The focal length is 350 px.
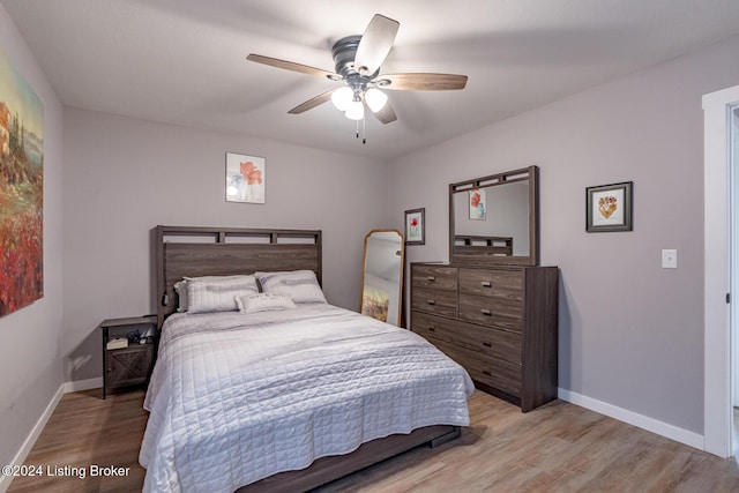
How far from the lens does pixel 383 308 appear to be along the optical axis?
4371mm

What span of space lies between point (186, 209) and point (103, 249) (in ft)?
2.56

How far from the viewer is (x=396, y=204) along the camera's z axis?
475cm

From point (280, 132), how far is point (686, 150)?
3.34m

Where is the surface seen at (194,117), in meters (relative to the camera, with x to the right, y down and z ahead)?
(-1.62, -1.20, 3.29)

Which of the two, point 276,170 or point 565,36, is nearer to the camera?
point 565,36

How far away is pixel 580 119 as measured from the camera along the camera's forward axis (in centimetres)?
278

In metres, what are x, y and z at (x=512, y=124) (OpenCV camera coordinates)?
(1.32, -1.13, 3.28)

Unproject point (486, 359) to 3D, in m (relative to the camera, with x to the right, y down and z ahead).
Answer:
(1.00, 0.96, 3.01)

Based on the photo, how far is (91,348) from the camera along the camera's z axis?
3150 mm

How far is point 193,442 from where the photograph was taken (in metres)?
1.44

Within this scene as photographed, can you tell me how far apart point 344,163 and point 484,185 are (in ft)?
6.02

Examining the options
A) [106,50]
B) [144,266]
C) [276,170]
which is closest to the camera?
[106,50]

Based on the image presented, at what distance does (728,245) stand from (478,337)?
1.73 m

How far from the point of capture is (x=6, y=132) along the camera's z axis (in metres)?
1.76

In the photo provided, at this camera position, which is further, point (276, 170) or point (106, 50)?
point (276, 170)

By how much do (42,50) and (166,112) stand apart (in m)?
1.02

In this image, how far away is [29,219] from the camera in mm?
2080

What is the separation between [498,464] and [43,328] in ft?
10.2

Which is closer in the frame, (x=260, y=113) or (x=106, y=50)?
(x=106, y=50)

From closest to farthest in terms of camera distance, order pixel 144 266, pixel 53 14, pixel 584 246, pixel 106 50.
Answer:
pixel 53 14
pixel 106 50
pixel 584 246
pixel 144 266

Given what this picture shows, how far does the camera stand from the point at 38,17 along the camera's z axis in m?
1.88

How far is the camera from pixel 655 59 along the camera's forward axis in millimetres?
2293
